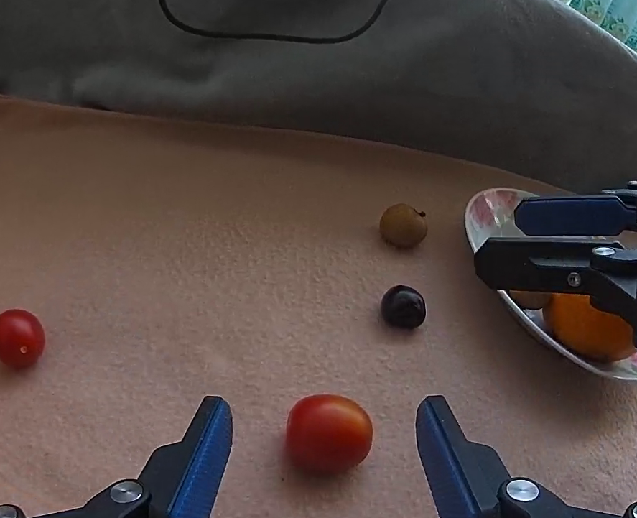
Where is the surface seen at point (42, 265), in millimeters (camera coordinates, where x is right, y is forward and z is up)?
(-140, 194, -1)

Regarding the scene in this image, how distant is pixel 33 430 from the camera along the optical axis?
134mm

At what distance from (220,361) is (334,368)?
0.169ft

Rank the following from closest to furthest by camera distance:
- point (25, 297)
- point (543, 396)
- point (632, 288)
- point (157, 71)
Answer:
point (632, 288) < point (25, 297) < point (543, 396) < point (157, 71)

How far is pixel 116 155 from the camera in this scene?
0.276m

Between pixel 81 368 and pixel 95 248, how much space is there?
0.243 ft

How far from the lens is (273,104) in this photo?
0.997 feet

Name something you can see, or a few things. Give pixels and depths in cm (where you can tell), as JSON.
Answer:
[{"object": "red tomato", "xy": [329, 432], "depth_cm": 14.7}, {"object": "plate", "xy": [584, 361], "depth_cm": 21.3}, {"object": "black cable", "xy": [261, 36]}, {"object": "grey blanket", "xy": [304, 52], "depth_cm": 28.7}, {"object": "cherry tomato", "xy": [17, 338], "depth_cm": 14.4}]

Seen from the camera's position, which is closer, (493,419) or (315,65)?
(493,419)

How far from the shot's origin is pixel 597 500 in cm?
16.3

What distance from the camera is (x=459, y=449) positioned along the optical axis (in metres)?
0.087

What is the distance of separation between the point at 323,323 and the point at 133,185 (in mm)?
148

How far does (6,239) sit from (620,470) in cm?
36.0

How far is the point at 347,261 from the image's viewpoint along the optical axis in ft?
0.838

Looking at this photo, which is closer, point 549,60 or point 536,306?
point 536,306

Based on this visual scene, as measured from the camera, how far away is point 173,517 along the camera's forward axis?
0.067 meters

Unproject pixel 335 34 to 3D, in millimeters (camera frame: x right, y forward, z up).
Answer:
(12, 283, 158)

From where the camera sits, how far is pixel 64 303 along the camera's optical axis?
183mm
